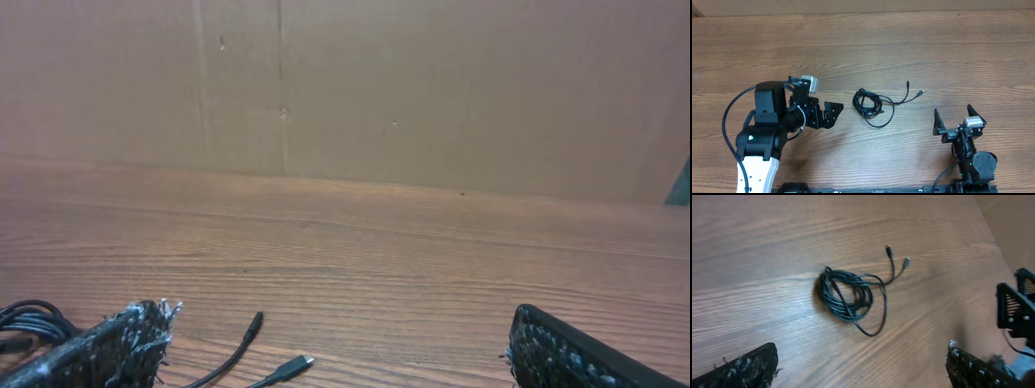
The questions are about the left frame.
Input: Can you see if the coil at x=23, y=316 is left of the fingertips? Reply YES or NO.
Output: YES
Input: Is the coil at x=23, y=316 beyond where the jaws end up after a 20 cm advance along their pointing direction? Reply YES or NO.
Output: NO
